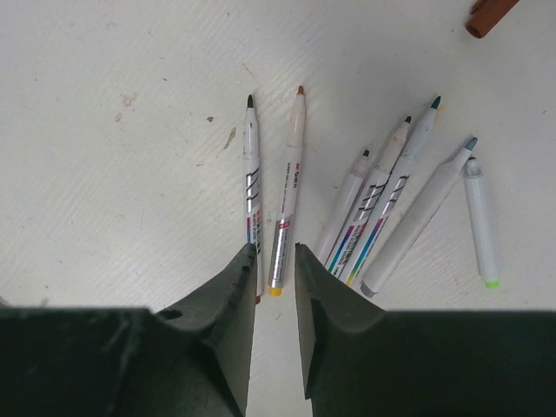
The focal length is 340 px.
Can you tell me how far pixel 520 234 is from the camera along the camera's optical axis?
0.654 feet

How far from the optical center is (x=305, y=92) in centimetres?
19.2

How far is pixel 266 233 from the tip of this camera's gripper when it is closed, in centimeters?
7.4

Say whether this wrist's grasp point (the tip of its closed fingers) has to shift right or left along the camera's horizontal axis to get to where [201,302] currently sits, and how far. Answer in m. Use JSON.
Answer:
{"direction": "left", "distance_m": 0.018}

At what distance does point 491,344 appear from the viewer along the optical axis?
33 millimetres

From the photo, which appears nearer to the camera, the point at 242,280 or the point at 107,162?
the point at 242,280

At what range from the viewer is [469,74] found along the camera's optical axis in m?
0.177

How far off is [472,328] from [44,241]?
29.1cm

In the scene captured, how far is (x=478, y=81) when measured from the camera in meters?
0.178

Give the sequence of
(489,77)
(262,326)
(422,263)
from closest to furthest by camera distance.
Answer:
1. (489,77)
2. (422,263)
3. (262,326)

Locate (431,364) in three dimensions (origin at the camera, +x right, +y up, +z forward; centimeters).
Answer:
(1.4, -1.4, 3.2)

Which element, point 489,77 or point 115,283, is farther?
point 115,283

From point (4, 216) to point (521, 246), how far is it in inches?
13.88

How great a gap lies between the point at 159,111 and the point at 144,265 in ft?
0.359

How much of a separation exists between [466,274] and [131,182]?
0.225 meters

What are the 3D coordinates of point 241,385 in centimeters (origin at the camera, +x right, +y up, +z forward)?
(-1.0, -4.8, 9.3)

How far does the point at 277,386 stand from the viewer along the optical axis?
26.1cm

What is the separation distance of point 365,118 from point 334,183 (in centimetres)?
4.2

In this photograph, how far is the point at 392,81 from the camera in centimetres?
18.4

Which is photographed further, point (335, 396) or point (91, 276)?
point (91, 276)

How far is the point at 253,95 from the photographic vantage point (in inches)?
7.73

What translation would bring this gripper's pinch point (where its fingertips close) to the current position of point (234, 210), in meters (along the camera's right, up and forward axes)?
(-0.027, 0.018, 0.071)

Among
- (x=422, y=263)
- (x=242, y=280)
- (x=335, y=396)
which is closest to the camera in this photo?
(x=335, y=396)

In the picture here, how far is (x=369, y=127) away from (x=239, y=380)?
6.01 inches

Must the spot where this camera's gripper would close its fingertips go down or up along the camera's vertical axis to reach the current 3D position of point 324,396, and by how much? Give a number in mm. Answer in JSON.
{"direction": "down", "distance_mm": 23}

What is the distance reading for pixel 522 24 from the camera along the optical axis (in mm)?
168

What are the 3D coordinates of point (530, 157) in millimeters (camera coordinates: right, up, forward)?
(139, 30, 186)
